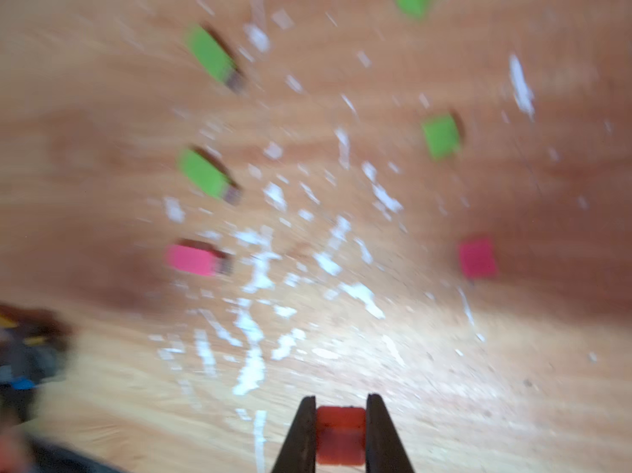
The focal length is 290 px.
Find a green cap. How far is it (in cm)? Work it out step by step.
Location: (441, 130)
Edge pixels: (437, 117), (447, 155)
Size in pixels = √((447 - 437)² + (155 - 117)²) = 39 px
Real size ≈ 2.1 cm
Depth = focal length × real size / size in pixels = 290 × 2.1 / 39 = 15.6 cm
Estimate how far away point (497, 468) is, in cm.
16.4
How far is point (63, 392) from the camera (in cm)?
29.4
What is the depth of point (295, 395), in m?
0.206
